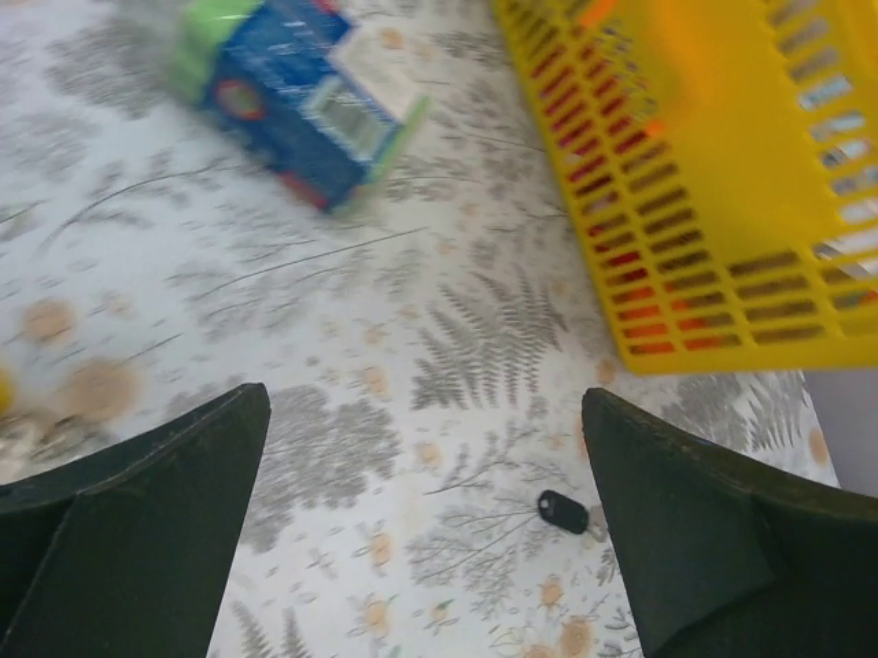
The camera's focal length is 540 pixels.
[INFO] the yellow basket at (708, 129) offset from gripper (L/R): right 6.8 inches
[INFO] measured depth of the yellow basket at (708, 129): 12.9 inches
